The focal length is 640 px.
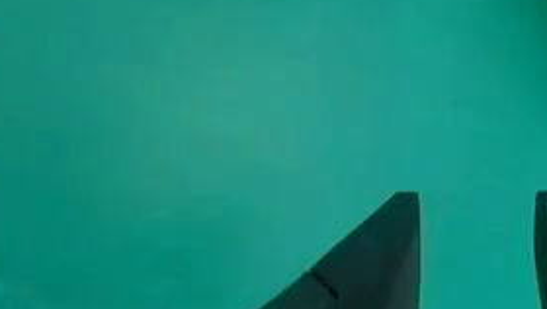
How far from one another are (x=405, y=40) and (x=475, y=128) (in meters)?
0.04

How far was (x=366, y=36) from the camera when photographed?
0.22 m

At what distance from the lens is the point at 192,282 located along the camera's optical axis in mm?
196

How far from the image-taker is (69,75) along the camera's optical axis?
192 millimetres

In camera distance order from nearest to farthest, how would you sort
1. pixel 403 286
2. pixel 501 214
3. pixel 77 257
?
pixel 403 286 < pixel 77 257 < pixel 501 214

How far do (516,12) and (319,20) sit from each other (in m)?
0.08

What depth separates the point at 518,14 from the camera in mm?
233

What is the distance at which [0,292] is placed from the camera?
0.18m

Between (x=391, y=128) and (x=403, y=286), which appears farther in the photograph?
(x=391, y=128)

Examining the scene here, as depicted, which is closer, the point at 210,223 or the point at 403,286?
the point at 403,286

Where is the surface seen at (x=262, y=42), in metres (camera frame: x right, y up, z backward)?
(-0.003, 0.036, -0.207)

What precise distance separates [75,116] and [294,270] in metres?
0.08

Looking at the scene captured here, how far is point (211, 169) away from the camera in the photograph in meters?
0.20

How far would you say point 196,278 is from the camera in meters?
0.20

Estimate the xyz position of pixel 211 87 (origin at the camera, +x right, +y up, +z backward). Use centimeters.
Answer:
(-1.8, 2.1, -20.2)

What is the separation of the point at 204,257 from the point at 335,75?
0.231ft

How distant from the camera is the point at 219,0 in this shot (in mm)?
204

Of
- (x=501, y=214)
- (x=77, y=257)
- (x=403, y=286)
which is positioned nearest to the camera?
(x=403, y=286)

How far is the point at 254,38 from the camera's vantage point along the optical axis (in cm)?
20.6

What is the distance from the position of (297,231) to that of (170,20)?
0.07 meters

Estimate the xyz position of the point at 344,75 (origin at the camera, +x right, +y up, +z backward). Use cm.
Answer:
(2.4, 2.7, -21.4)

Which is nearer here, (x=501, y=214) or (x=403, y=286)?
(x=403, y=286)

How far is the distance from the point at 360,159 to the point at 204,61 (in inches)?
2.32
